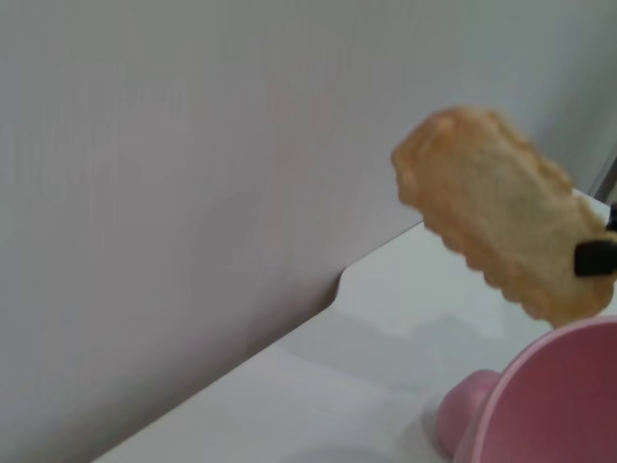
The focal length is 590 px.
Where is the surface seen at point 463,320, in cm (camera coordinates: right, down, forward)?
(14.0, 7.5, 51.1)

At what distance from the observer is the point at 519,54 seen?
579 millimetres

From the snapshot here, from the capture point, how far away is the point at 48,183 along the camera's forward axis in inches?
10.06

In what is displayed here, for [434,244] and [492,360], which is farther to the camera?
[434,244]

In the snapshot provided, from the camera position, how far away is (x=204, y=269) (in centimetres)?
37.7

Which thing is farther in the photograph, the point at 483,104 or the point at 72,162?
the point at 483,104

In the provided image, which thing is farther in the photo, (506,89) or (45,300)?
(506,89)

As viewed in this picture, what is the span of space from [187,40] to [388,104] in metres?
0.21

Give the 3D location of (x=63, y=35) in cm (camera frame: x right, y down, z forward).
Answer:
(-9.0, -7.5, 22.5)

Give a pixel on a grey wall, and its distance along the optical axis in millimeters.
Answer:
[192,145], 308 millimeters

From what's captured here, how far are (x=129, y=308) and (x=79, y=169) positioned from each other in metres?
0.11

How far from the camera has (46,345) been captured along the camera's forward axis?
1.010ft

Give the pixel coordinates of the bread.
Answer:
(501, 207)

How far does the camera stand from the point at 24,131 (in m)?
0.23

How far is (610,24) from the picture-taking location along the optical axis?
75.4 centimetres

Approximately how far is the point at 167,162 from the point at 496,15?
33.8cm

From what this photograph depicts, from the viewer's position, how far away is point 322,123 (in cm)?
38.7

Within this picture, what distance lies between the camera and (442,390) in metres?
0.44

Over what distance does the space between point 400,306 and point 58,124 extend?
1.127ft
